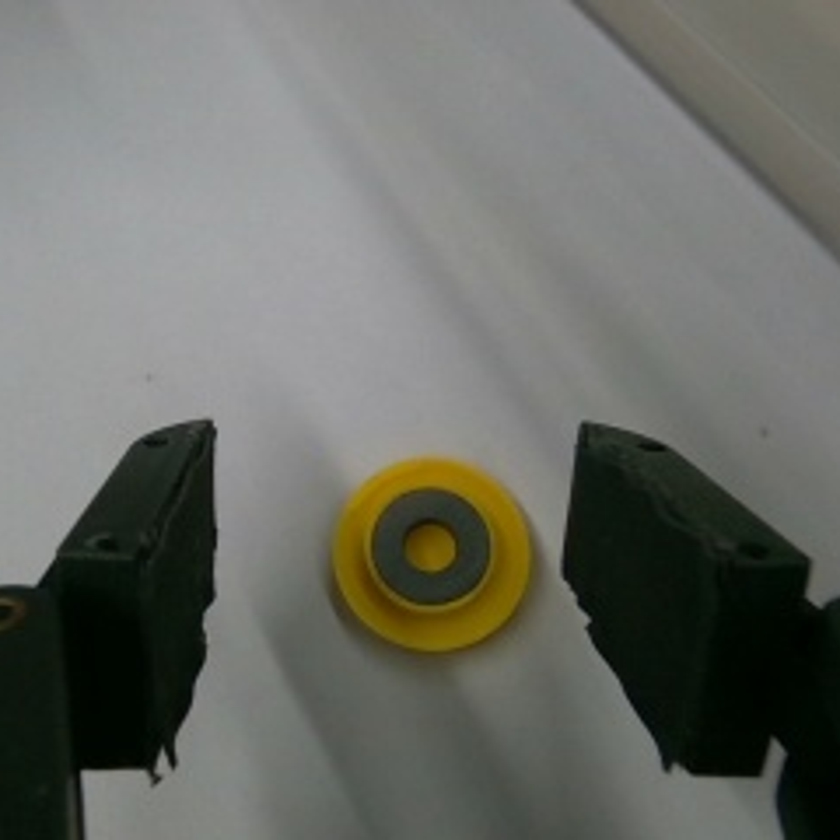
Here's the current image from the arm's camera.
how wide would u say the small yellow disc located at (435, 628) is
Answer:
Around 1.2 inches across.
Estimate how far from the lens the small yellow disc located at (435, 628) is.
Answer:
Roughly 4.4 inches.
